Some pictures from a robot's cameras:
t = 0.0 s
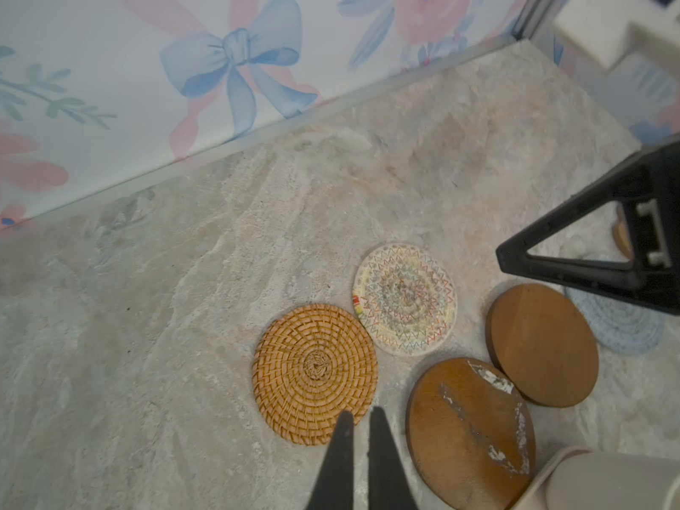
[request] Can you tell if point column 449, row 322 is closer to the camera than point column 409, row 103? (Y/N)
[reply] Y
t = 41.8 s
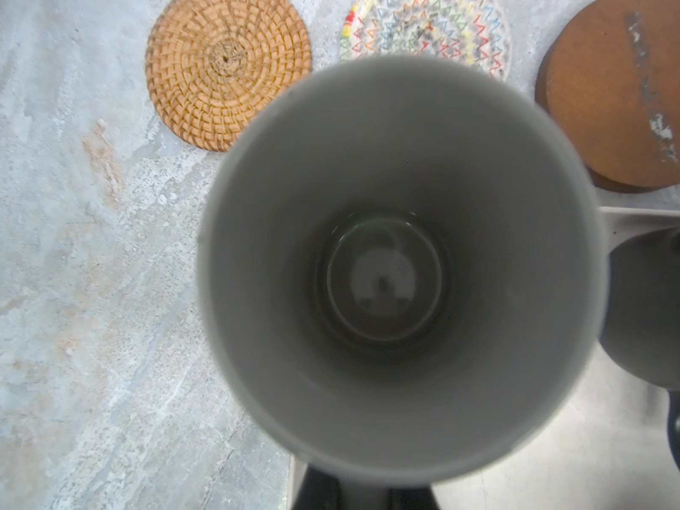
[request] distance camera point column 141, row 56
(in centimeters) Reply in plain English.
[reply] Point column 141, row 56 sits about 20.2 centimeters away.
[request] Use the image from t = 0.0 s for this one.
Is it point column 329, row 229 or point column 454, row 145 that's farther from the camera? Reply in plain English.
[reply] Point column 454, row 145.
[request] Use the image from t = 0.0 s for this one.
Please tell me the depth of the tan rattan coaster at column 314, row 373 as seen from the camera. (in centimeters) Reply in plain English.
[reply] Its depth is about 24.7 centimeters.
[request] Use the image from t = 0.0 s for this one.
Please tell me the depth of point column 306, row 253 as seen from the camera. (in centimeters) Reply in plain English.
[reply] Depth: 29.5 centimeters.
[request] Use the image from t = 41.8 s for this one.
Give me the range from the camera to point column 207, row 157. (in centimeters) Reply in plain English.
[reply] The depth is 19.1 centimeters.
